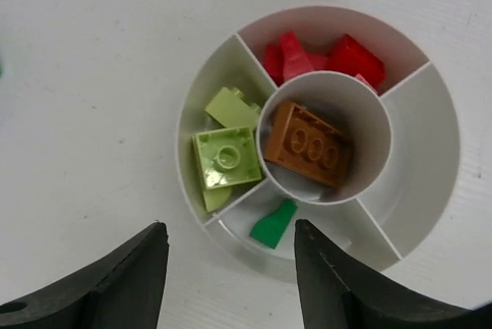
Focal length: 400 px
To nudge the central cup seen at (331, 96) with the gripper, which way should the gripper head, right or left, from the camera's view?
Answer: right
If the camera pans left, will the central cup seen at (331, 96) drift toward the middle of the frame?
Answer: no
